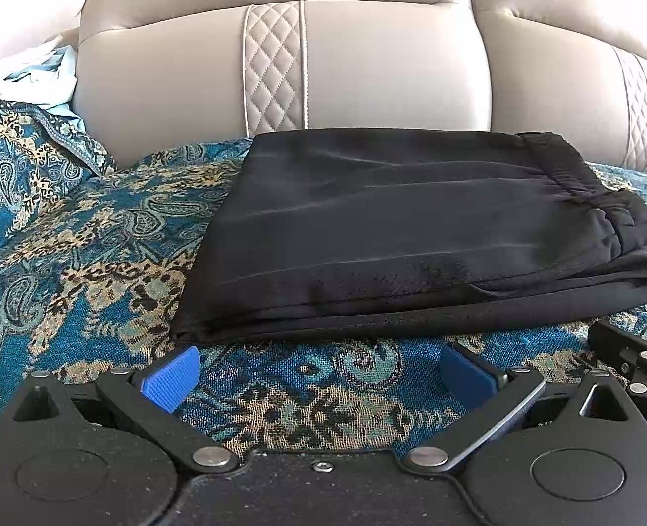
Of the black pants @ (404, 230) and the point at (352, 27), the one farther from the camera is the point at (352, 27).
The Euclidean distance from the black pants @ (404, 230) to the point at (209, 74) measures 41.3 centimetres.
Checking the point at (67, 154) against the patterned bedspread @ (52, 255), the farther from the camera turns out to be the point at (67, 154).
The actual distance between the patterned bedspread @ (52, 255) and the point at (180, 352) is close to 20.2 centimetres.
